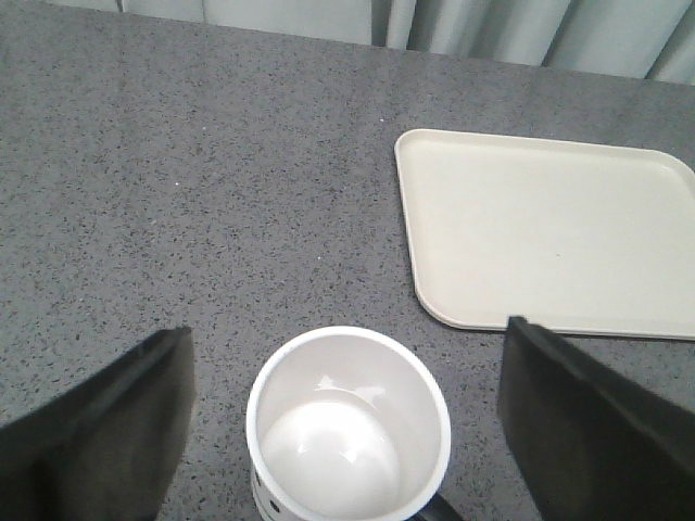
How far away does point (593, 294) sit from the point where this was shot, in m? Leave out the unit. 0.426
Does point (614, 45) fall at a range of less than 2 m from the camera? Yes.
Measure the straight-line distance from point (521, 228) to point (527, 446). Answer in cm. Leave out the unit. 38.7
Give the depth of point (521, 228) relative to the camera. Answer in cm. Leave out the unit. 46.2
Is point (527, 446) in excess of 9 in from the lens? No.
